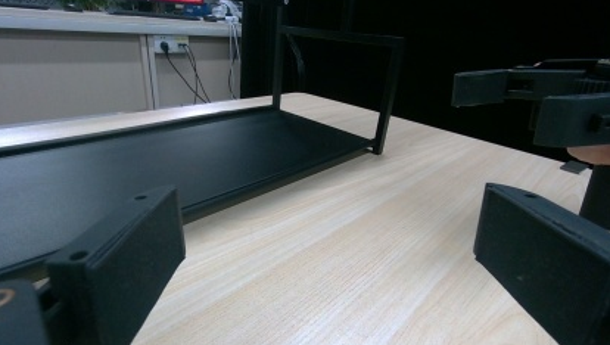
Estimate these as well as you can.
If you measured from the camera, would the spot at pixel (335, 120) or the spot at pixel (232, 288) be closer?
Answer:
spot at pixel (232, 288)
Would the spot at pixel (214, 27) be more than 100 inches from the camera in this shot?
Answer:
no
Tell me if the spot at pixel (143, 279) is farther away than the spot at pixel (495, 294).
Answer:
no
